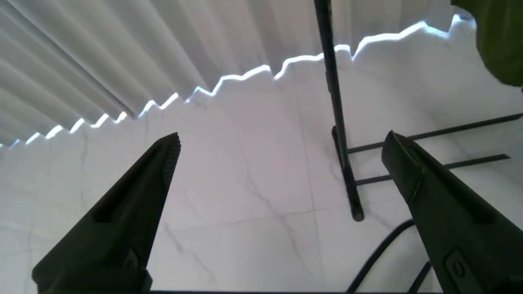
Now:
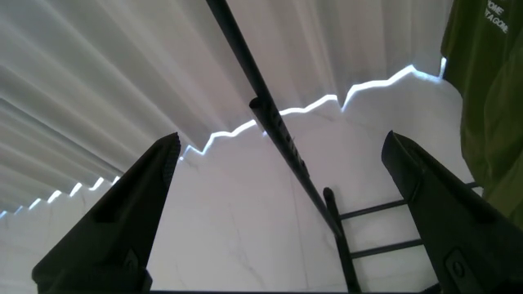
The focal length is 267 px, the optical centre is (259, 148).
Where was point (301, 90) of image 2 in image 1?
[316, 37]
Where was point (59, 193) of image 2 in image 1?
[59, 128]
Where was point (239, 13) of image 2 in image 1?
out of view
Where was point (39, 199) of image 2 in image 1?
[38, 134]
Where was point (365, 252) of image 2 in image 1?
[369, 180]
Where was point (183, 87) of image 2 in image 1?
[202, 20]
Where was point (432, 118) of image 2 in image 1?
[438, 70]
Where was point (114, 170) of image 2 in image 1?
[120, 106]
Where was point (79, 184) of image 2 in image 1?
[81, 120]
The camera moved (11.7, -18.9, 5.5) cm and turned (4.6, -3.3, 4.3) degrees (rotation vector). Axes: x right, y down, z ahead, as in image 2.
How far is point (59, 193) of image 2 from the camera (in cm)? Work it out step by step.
Same point in image 1: (59, 128)
Lens distortion: small
Without the rotation = (59, 128) rotated by (-4.6, 3.3, -4.3) degrees = (82, 164)
Shift in y = 164 - 193 = -29 px
Pixels from centre = 164 - 148 = 16 px
Depth = (focal length * move down - pixels from centre * move ahead) / shift = (267 * (-18.9) - 16 * 5.5) / (-29) = (-5046.3 - 88) / (-29) = -5134.3 / (-29) = 177.0 cm
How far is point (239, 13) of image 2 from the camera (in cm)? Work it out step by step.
Same point in image 1: out of view, so can't triangulate
Depth ≈ 98.1 cm
